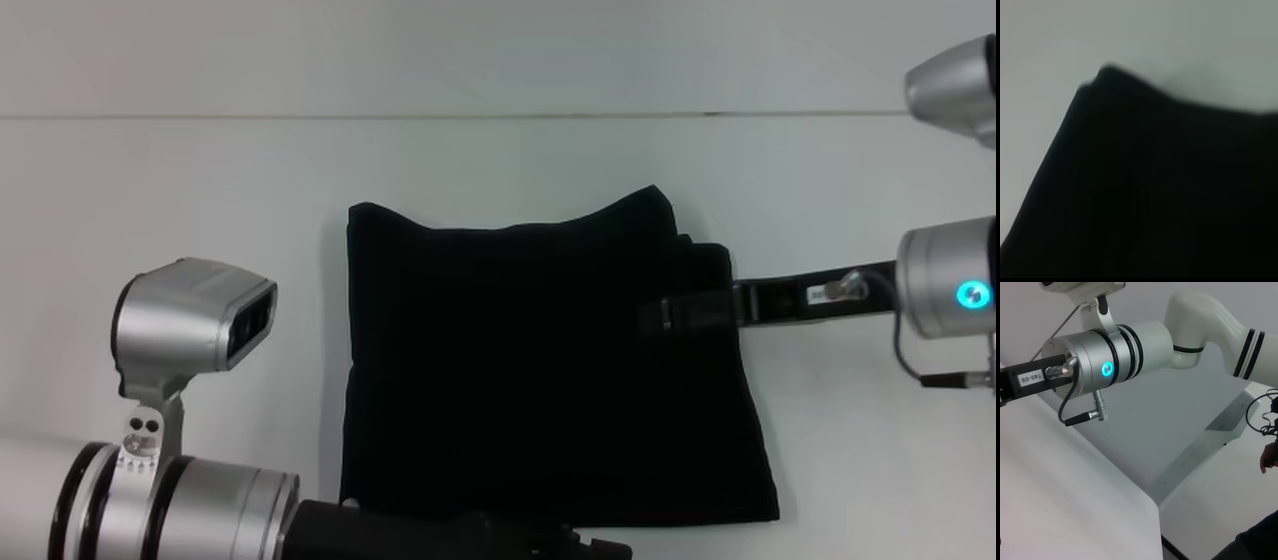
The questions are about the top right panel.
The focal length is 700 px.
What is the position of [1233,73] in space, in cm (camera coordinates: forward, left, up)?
(37.4, -5.1, 3.5)

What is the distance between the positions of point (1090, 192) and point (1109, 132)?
3.9cm

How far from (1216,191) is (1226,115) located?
4.8cm

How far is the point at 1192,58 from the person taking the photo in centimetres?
40.3

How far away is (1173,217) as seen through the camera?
333 mm

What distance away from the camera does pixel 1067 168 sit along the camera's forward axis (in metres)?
0.399

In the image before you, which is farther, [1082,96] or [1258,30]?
[1082,96]

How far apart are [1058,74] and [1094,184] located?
0.131 meters

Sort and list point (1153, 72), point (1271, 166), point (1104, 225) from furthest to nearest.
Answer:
point (1153, 72)
point (1104, 225)
point (1271, 166)

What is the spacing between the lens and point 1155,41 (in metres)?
0.435

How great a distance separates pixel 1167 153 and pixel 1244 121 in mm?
45

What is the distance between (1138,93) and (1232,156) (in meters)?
0.092

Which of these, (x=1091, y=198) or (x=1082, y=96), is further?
(x=1082, y=96)

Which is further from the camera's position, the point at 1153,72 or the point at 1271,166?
the point at 1153,72

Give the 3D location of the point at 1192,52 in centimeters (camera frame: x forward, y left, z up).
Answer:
(40.6, -3.1, 5.0)

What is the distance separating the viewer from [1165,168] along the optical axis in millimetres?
356

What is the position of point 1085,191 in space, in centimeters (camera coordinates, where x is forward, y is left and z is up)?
(38.0, 2.8, -2.8)

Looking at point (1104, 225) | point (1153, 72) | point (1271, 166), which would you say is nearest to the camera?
point (1271, 166)

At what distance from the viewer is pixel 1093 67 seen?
462 mm

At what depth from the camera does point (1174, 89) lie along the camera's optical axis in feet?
1.307

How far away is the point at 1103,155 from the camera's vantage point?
38.8 centimetres

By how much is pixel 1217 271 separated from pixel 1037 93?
0.232 m

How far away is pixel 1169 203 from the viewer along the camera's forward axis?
13.38 inches
